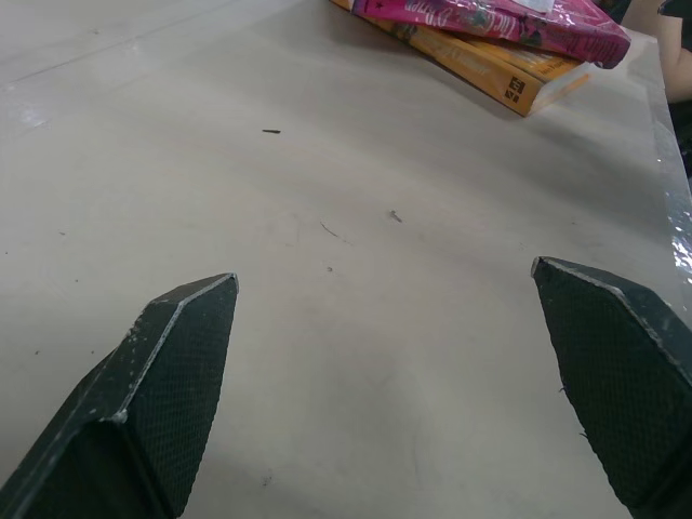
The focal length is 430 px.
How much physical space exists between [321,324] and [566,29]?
1.091ft

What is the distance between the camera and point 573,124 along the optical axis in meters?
0.339

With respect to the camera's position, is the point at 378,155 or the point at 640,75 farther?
the point at 640,75

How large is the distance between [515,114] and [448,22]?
8.8 cm

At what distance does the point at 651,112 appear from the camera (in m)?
0.398

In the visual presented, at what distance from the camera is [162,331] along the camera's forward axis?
0.221 ft

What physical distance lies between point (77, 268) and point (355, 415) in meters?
0.105

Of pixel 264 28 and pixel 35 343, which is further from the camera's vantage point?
pixel 264 28

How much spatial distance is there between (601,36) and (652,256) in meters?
0.209

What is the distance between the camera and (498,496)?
124mm

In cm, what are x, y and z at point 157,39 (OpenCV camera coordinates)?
(-12.4, -14.5, 27.9)

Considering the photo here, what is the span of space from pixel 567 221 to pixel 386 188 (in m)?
0.108

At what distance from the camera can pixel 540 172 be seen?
275 mm

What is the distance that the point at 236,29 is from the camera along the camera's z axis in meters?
0.316

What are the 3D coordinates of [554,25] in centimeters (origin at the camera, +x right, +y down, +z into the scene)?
(16.4, -18.6, 33.5)

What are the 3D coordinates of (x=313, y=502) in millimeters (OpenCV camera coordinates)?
(-9, 65, 114)

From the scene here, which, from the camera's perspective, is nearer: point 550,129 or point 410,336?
point 410,336

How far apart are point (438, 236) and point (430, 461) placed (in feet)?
0.345

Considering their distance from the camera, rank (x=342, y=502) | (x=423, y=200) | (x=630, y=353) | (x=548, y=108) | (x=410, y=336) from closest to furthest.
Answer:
1. (x=630, y=353)
2. (x=342, y=502)
3. (x=410, y=336)
4. (x=423, y=200)
5. (x=548, y=108)

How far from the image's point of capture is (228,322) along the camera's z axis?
94mm

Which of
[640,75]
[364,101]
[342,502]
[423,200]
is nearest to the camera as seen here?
[342,502]

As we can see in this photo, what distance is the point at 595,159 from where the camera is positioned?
307 millimetres

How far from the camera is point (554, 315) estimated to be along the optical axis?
91 millimetres
